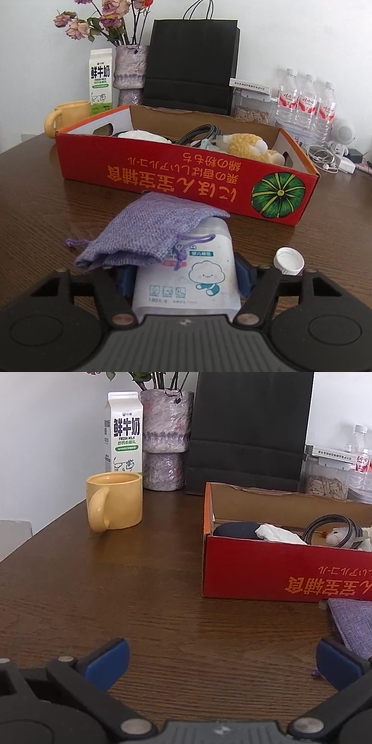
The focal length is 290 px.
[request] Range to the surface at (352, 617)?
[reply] 248 mm
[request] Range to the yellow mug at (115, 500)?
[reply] 440 mm
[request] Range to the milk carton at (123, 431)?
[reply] 574 mm
